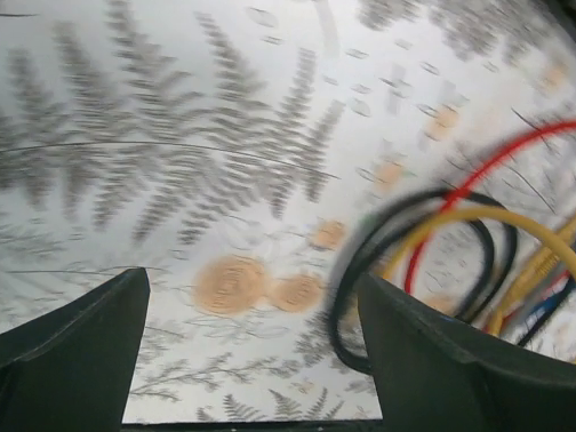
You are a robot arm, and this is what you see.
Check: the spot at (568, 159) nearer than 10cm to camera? Nope.
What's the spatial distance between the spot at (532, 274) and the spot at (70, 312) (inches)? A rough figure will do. 12in.
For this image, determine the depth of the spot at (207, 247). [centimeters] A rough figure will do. 21cm.
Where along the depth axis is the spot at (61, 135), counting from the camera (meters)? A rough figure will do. 0.16m.
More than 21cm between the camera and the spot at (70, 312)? Nope.
